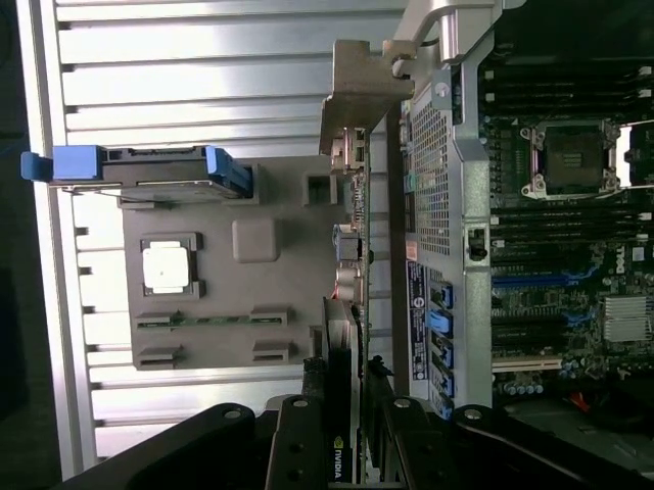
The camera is 405 mm above the table.
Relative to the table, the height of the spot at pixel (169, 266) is 21 mm.
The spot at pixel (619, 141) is 25 mm above the table.
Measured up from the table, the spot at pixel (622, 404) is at 60 mm.
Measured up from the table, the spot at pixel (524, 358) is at 23 mm.
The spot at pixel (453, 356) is 147 mm above the table.
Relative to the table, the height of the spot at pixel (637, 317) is 21 mm.
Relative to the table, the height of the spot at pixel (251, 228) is 144 mm.
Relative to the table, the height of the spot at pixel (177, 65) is 0 mm.
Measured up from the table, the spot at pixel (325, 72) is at 0 mm.
